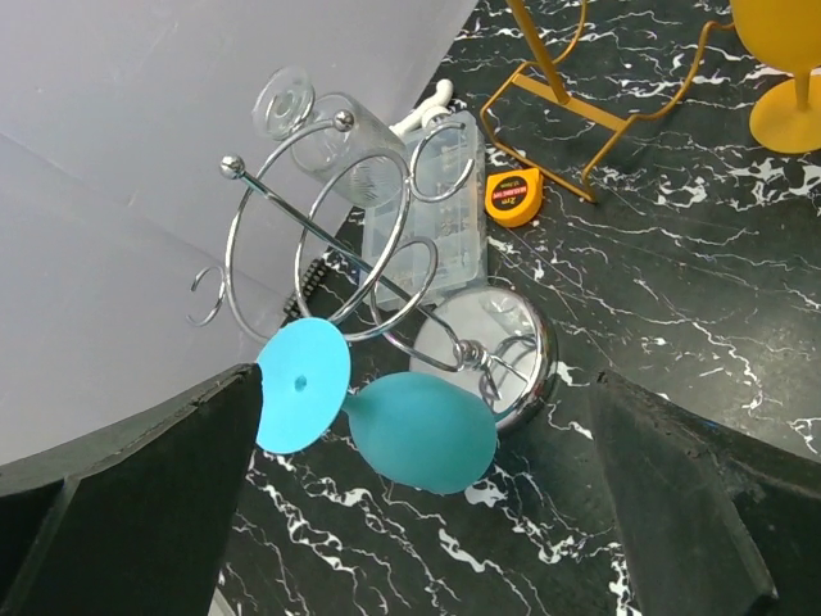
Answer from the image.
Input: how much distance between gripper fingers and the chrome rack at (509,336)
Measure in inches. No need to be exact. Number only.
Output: 14
